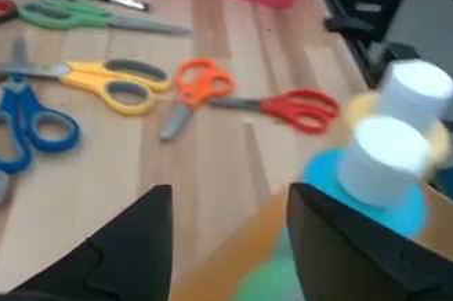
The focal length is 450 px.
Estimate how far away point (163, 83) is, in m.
0.435
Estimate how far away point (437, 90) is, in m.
0.187
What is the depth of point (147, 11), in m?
0.544
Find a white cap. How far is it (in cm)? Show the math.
Location: (381, 166)
Edges: (364, 201), (403, 123)
Apparent size = √((403 − 364)² + (201 − 123)²) = 87 px
Real size ≈ 3.2 cm
Depth = focal length × real size ÷ apparent size = 450 × 3.2 ÷ 87 = 16.6 cm
